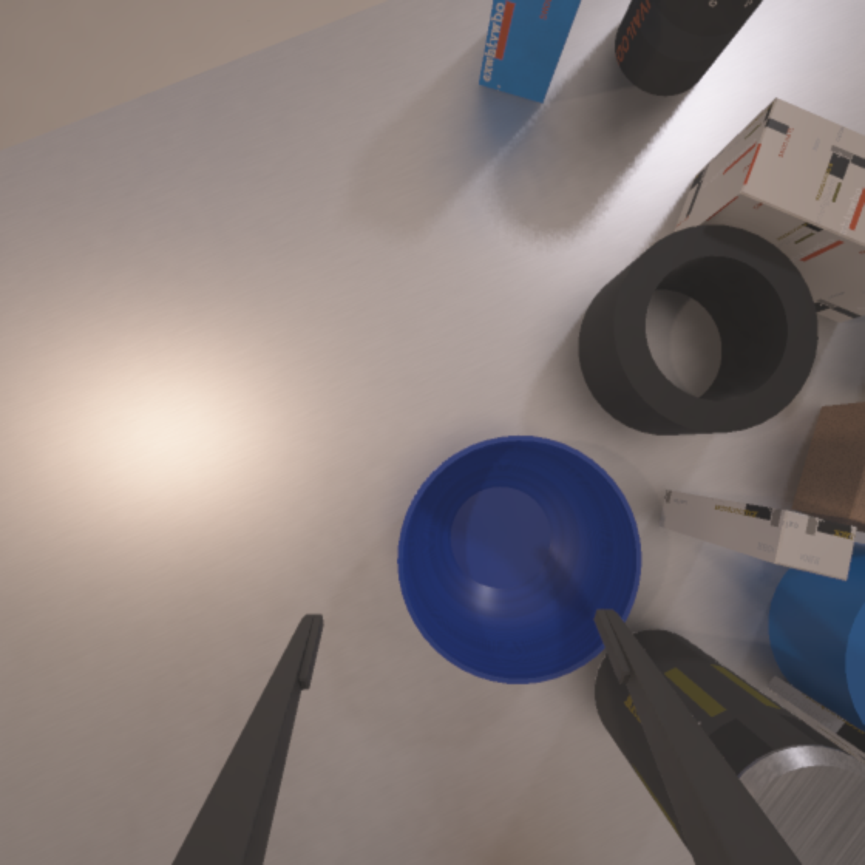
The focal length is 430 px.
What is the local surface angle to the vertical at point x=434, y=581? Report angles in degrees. 42
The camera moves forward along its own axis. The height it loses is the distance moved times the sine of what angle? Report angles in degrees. 87
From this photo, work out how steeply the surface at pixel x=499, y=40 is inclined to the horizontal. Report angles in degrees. 90
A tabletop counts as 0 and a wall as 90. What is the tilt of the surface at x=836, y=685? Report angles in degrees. 90
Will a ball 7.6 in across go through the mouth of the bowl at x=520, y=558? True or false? false
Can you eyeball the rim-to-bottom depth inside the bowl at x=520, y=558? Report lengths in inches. 1.9
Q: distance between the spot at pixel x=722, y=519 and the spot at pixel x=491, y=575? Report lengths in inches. 4.9
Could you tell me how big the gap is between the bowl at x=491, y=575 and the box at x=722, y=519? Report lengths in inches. 1.6
